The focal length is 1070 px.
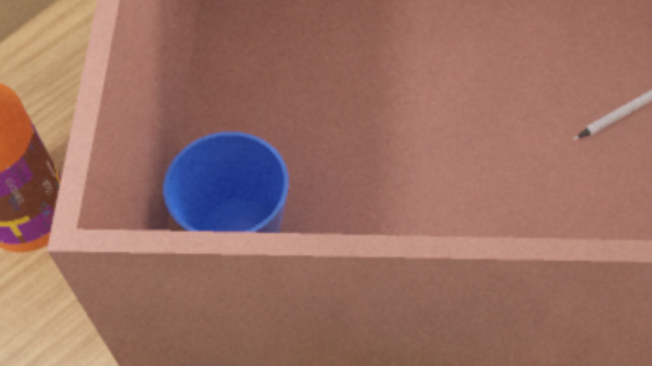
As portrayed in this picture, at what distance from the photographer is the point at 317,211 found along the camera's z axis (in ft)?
2.863

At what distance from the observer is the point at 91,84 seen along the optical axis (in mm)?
677

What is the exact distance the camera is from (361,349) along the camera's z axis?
29.24 inches

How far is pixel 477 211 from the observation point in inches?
34.09

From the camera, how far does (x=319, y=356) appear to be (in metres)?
0.757

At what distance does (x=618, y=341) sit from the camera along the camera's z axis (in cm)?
71.1
